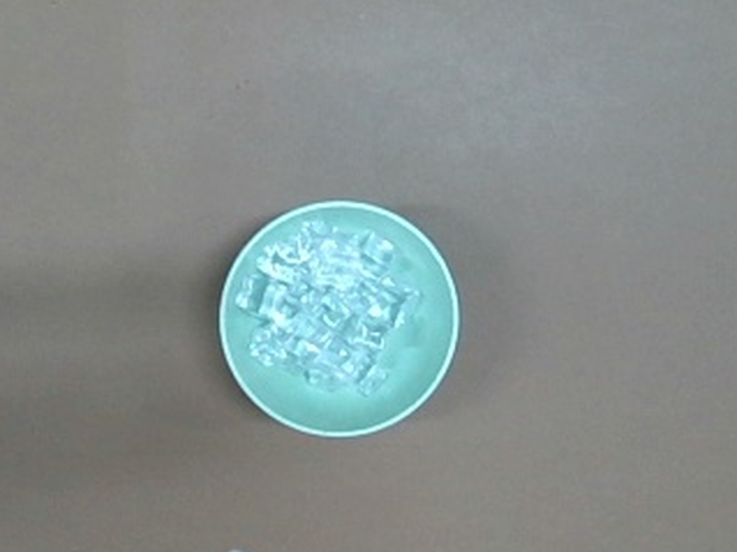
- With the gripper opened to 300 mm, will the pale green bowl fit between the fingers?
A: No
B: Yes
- B
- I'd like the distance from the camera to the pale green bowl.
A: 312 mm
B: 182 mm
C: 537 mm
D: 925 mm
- C
